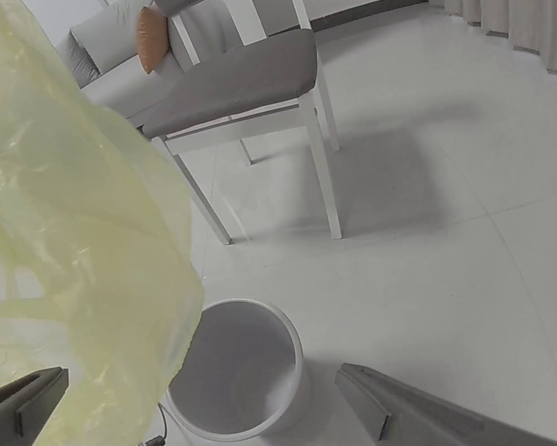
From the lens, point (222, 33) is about 1.683 m away.
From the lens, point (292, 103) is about 0.519 m away.
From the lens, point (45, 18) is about 1.483 m away.
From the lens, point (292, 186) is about 0.981 m away.
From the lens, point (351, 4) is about 1.820 m away.
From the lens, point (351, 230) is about 0.800 m away.
